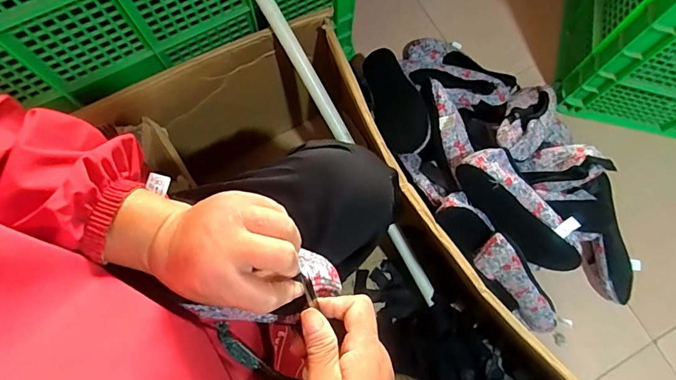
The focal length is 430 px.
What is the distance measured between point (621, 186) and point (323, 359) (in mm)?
910

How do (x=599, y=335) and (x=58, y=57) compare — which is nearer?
(x=58, y=57)

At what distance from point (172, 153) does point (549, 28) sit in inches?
36.31

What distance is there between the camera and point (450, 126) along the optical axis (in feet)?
2.298

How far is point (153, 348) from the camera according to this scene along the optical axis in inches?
10.80

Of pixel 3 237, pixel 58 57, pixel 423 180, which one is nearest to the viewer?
pixel 3 237

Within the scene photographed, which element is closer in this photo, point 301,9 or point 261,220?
point 261,220

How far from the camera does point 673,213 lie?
3.085 feet

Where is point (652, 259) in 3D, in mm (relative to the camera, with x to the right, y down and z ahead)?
(650, 143, 893)

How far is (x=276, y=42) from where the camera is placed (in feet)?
2.277

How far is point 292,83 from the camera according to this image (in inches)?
31.43

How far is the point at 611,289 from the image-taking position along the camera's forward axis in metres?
0.816

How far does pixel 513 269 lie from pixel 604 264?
262 millimetres

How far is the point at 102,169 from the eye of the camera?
1.060 feet

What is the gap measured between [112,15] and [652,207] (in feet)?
3.536

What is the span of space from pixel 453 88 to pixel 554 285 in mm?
429

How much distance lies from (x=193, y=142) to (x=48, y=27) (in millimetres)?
315

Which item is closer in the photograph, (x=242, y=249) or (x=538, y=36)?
(x=242, y=249)

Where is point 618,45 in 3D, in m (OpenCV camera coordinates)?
(0.488, -0.251, 0.750)

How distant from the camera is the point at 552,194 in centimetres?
73.4

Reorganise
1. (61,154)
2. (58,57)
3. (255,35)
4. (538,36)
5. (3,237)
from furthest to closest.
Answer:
(538,36)
(255,35)
(58,57)
(61,154)
(3,237)

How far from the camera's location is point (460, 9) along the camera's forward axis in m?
1.097

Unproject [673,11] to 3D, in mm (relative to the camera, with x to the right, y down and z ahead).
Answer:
(499, -265, 640)
